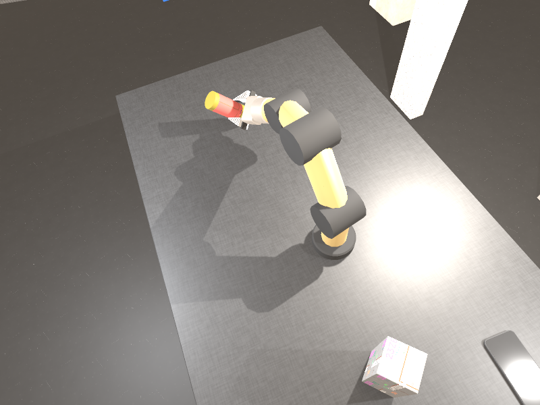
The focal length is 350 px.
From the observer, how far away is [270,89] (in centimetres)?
129.3

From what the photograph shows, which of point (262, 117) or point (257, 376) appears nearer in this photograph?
point (257, 376)

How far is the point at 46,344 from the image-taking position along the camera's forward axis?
59.79 inches

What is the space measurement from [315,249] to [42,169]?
6.145 ft

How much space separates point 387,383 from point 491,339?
321 millimetres

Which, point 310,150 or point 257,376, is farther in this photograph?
point 257,376

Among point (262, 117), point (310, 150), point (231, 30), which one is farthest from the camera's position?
point (231, 30)

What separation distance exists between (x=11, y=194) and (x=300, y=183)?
5.936ft

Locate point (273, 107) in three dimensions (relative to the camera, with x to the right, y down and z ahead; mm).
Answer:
(8, -245, 893)

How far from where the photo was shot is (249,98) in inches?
41.12

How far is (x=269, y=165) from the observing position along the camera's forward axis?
1.111 m

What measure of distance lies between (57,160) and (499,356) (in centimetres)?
229.0

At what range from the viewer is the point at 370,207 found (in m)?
1.000

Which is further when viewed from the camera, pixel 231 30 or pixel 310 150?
pixel 231 30

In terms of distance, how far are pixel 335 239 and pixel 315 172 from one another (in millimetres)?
219

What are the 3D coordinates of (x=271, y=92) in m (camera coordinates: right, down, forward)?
(0.004, -0.410, 1.285)

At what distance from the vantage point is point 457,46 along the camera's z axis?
2.293 m

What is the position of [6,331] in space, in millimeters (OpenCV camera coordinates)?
(-1191, 581, 1565)

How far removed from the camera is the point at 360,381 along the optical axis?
0.776 metres

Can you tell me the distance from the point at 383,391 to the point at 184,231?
64.8 centimetres

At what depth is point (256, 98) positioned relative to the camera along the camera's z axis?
100.7 cm

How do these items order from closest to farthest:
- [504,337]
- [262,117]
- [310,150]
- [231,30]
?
[310,150] → [504,337] → [262,117] → [231,30]

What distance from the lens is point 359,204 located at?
78.5 centimetres
